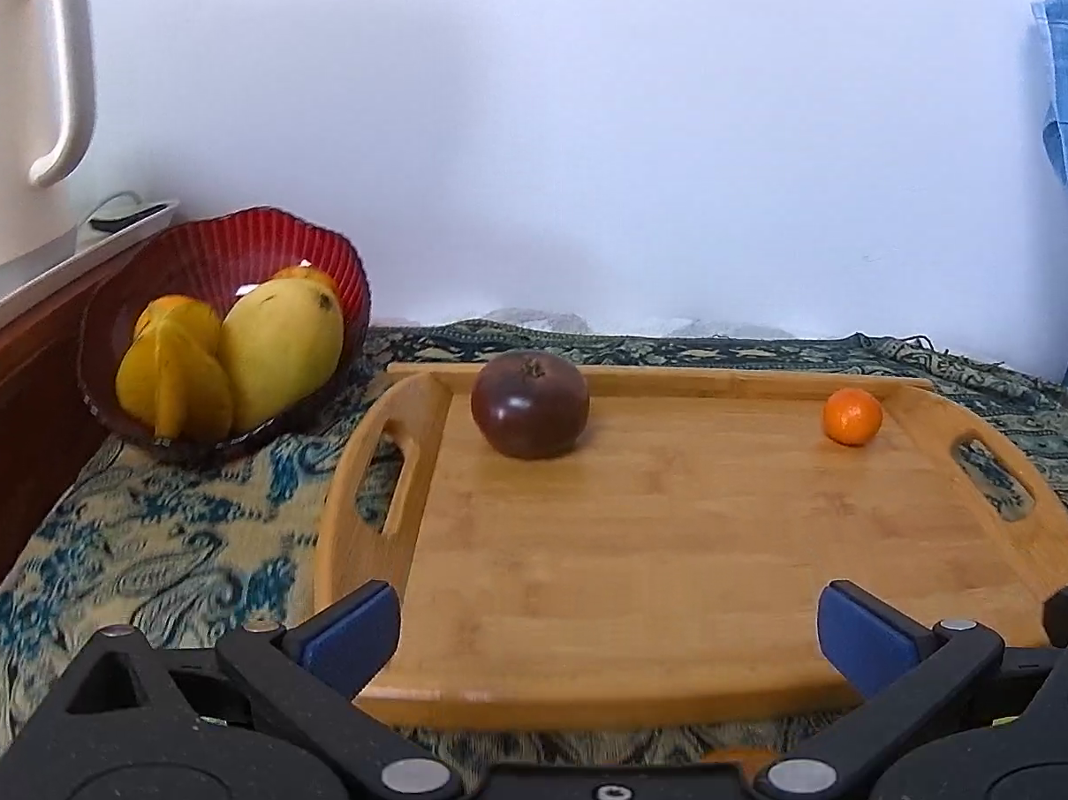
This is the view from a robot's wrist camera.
Suppose the small orange tangerine near 852,418 is moved to where the yellow starfruit now sits. Which way does it go in the image, left or right?
left
Does the left half of the photo contain more or less of the yellow mango than the right half?
more
If the dark purple-brown round fruit near 529,403 were pushed straight away from the yellow starfruit, which way would it move from the camera's view, right or left?
right
Which half of the photo would you search to find the red ribbed bowl near 201,258, left or right?
left
If the robot was trying to centre the yellow mango, did its aim overshoot to the right?
yes
